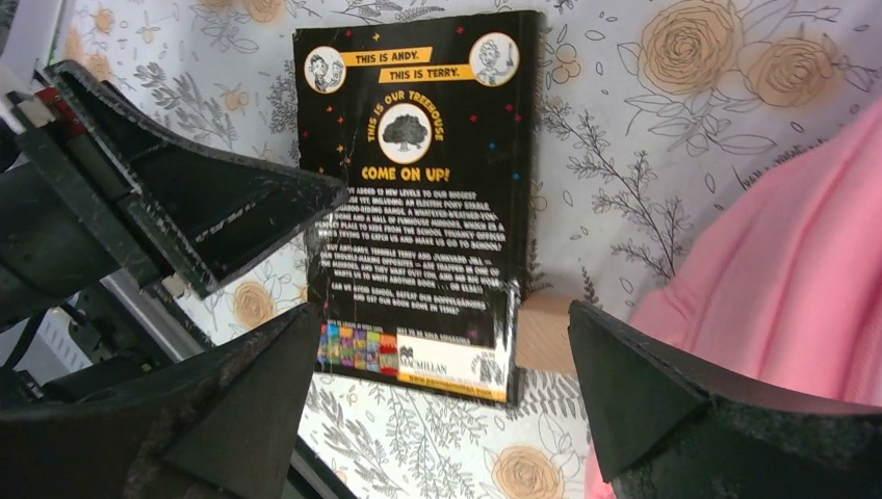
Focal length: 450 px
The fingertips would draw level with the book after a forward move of 13 cm.
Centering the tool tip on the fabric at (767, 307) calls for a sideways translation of 9 cm right.
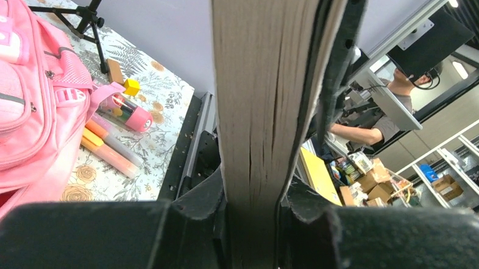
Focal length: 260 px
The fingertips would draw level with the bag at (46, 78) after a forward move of 20 cm.
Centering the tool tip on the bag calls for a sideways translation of 30 cm left.
